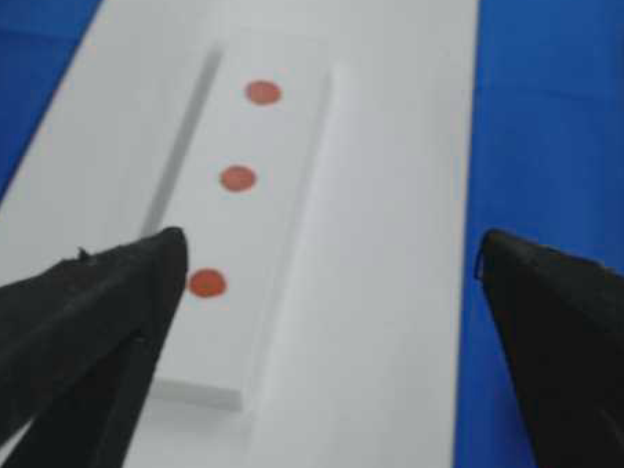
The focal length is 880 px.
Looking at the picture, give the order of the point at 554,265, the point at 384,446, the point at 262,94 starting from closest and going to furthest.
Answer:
1. the point at 554,265
2. the point at 384,446
3. the point at 262,94

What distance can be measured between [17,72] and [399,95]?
8.46 inches

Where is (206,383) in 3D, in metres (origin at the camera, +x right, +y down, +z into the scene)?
(-0.043, 0.061, 0.359)

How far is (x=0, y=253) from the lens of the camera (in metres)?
0.416

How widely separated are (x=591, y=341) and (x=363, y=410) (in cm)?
27.1

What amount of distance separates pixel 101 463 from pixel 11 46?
0.427 meters

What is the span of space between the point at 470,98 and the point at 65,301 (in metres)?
0.405

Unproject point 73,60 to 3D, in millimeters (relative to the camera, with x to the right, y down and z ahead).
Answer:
(-136, -99, 501)

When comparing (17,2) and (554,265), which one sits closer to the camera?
(554,265)

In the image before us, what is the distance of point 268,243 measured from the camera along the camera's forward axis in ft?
1.337

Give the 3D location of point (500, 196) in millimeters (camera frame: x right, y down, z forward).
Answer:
(97, -19, 452)

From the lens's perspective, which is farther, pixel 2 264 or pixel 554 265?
pixel 2 264

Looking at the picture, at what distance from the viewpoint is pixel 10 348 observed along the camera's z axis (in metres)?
0.101

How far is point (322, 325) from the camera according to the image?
0.399m

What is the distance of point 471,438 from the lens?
36.8 cm

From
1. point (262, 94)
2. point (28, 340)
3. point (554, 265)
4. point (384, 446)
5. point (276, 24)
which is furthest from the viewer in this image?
point (276, 24)

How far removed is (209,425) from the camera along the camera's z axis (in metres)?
0.366

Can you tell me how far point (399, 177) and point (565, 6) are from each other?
0.191 m

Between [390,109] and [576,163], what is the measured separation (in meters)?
0.105

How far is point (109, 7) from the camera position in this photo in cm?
53.0

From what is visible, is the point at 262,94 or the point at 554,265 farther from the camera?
the point at 262,94

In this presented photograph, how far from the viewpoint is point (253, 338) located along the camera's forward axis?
0.375 m

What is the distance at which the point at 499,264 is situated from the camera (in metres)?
0.152
